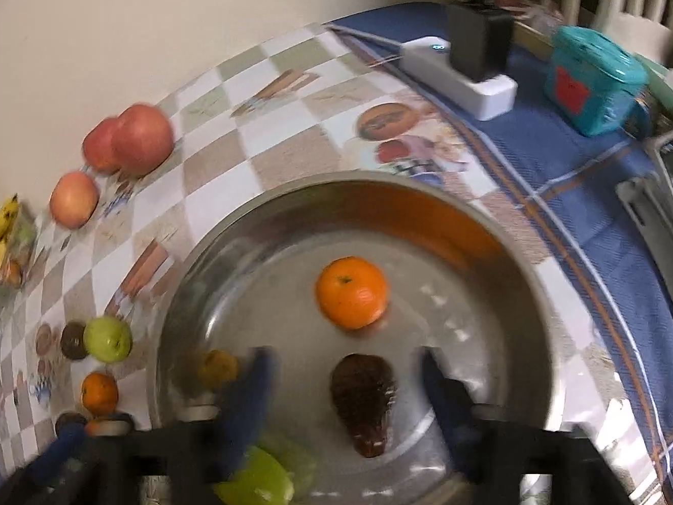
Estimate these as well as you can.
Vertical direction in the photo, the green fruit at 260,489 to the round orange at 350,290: up.
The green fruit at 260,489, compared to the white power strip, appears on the left side in the image.
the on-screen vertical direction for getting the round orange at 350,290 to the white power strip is up
